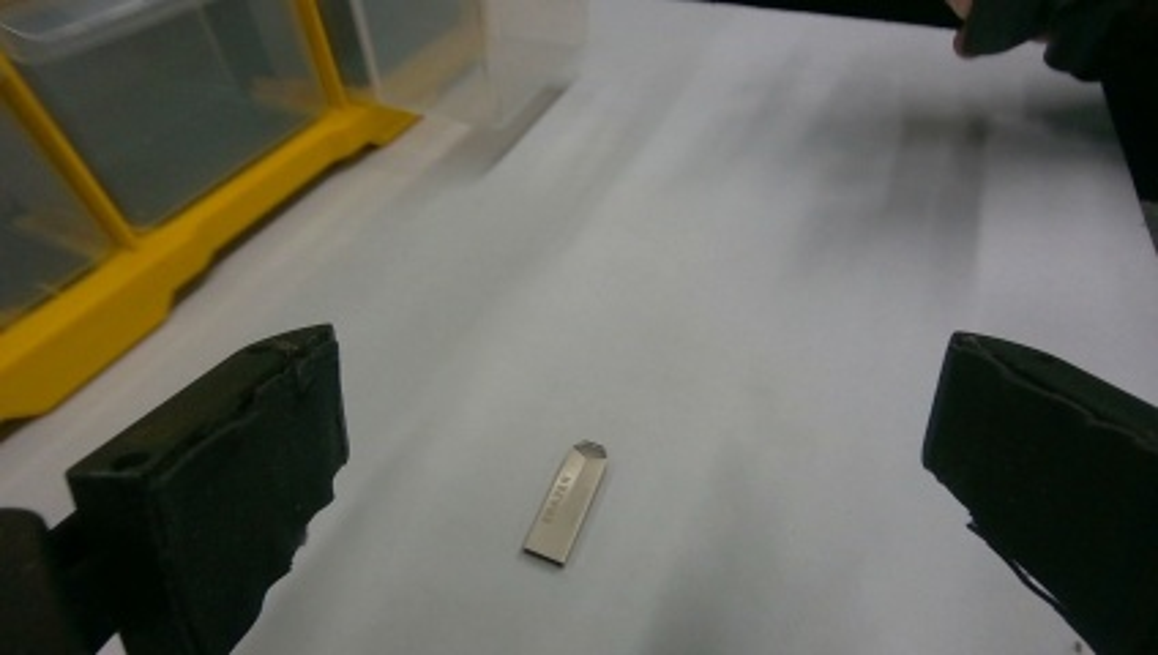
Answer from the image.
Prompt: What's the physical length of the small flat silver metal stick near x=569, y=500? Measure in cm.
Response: 3.8 cm

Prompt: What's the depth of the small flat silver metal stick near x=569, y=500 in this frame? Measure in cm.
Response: 17.2 cm

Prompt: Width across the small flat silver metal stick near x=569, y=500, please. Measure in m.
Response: 0.013 m

